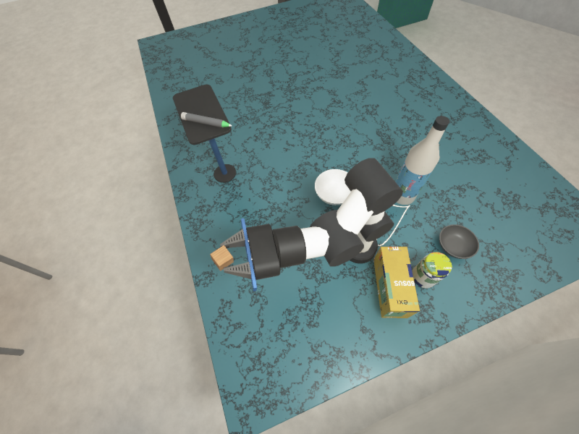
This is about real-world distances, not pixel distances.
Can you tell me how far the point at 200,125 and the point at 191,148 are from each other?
35.1cm

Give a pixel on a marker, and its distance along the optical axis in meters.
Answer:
(204, 120), 0.710 meters

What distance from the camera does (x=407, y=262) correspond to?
70.0 cm

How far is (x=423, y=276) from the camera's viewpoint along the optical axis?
710mm

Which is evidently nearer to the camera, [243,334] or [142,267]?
[243,334]

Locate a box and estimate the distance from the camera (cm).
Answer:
(395, 283), 67.7 cm

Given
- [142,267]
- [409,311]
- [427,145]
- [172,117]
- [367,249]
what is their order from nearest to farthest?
[409,311] < [427,145] < [367,249] < [172,117] < [142,267]

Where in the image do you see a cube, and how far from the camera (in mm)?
(221, 257), 481 mm

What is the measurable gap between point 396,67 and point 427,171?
717 millimetres

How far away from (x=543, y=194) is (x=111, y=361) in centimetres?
186.7

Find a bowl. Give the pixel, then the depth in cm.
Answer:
(459, 241), 81.2 cm

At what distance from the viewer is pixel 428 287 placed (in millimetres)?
746

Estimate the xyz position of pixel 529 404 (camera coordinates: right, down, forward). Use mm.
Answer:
(596, 467, 705)

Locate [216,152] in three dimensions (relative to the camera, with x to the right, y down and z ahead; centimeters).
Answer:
(-22.4, -20.0, 87.5)

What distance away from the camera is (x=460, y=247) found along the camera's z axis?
0.804 metres

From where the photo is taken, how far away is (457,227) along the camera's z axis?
81.2 centimetres

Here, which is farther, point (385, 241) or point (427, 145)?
point (385, 241)

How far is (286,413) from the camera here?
0.637 meters

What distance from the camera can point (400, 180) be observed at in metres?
0.820

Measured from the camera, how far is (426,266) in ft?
2.236

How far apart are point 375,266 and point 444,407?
2.060ft
